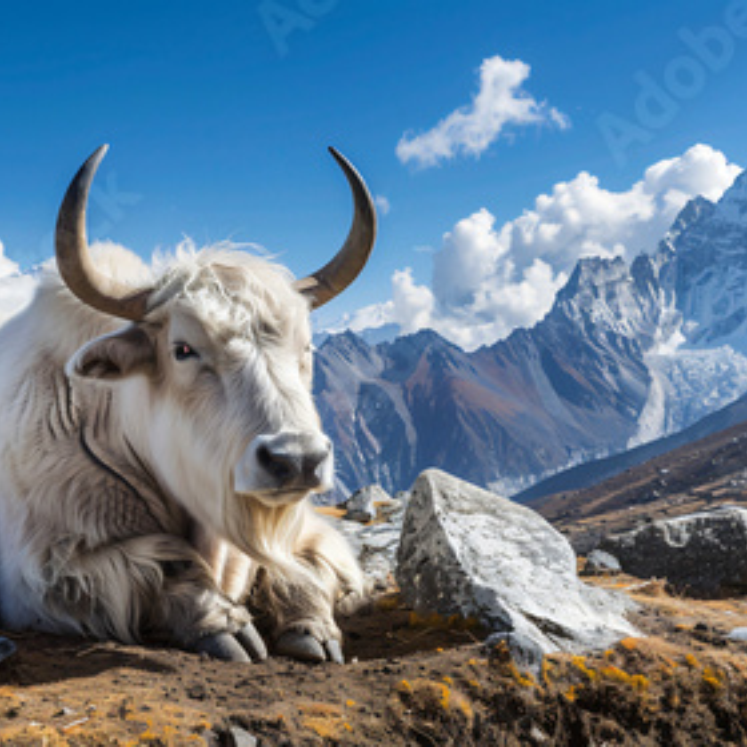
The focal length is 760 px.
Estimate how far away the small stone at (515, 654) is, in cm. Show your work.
Edges: (486, 638), (542, 667)
True size ≈ 35.0 cm
Size in pixels = sqrt((542 - 486)^2 + (667 - 638)^2) = 63 px
Distance from the camera = focal length * true size / size in pixels = 760 * 35.0 / 63 = 422.2 cm
